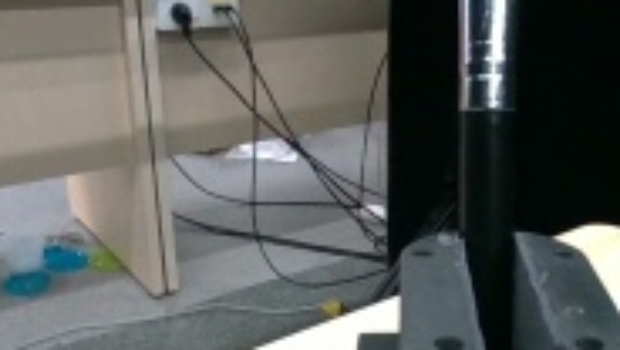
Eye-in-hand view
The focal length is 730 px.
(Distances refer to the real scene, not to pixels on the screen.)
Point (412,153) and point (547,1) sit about 0.4 m from each other.
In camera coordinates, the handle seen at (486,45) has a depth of 0.1 m.
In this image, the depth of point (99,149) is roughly 1.6 m.
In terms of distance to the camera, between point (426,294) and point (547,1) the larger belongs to point (547,1).
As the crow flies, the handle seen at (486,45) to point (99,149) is 1.5 m.
